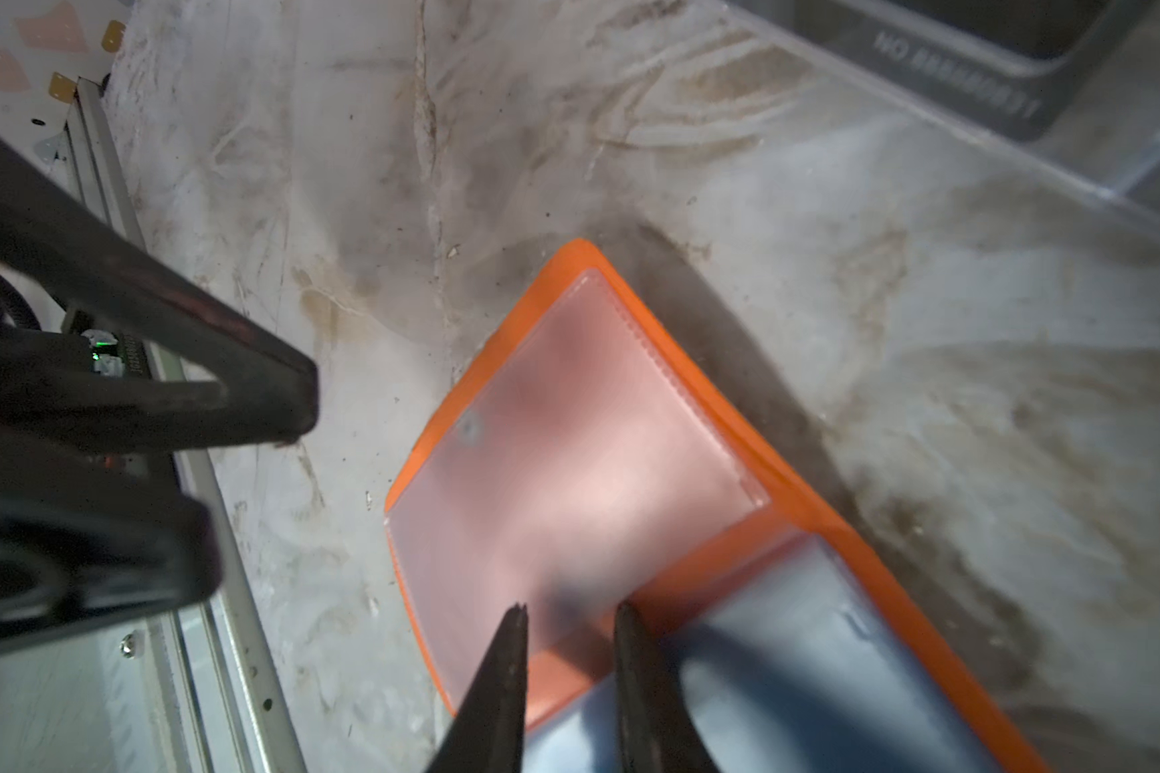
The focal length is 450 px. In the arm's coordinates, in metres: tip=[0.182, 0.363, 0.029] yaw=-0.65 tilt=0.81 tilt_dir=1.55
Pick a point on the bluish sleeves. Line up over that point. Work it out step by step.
Bluish sleeves: at (807, 636)
Going straight down, the gripper lands at: (573, 626)
Error right in the image ~ 0.045 m
Error up in the image ~ 0.007 m (as if seen from straight overhead; perspective puts the point's pixel below the landing spot)
Image right, in the arm's axes = (cos(yaw), sin(yaw)) = (cos(-0.65), sin(-0.65)) = (0.796, -0.605)
Image up, in the arm's axes = (-sin(yaw), cos(yaw)) = (0.605, 0.796)
Move = error right * image right + error up * image up = 0.045 * (0.796, -0.605) + 0.007 * (0.605, 0.796) = (0.040, -0.022) m
Target = tip + move = (0.182, 0.363) + (0.040, -0.022) = (0.222, 0.341) m
Distance to move = sqrt(0.040**2 + (-0.022)**2) = 0.046 m
Lined up already (within 0.02 m)? 0.046 >= 0.02, so no
